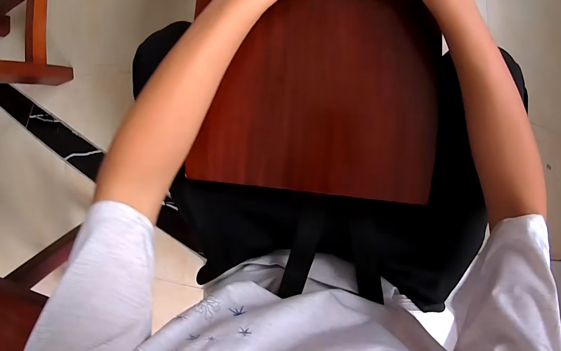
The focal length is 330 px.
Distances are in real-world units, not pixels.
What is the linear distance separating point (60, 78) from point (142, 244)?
2.826 ft

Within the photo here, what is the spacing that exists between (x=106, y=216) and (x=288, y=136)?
205 millimetres

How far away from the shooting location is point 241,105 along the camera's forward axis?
1.198ft

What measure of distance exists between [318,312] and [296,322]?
0.126 ft

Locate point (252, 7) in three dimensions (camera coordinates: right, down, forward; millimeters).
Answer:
(-24, -163, 289)

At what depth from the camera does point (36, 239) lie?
3.204ft

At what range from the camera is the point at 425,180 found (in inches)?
13.73

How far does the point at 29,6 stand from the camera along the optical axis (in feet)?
2.159

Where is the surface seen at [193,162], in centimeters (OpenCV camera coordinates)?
(-10.2, -1.6, 37.8)

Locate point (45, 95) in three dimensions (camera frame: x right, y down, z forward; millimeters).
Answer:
(-771, -285, 869)

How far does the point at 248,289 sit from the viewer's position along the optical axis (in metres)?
0.385

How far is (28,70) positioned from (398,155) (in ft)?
3.098

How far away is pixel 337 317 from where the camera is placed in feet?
1.137

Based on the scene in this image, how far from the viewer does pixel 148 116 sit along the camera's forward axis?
27.6cm

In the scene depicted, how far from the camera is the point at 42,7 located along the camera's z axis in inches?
26.73

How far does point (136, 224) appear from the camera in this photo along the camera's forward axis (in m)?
0.265
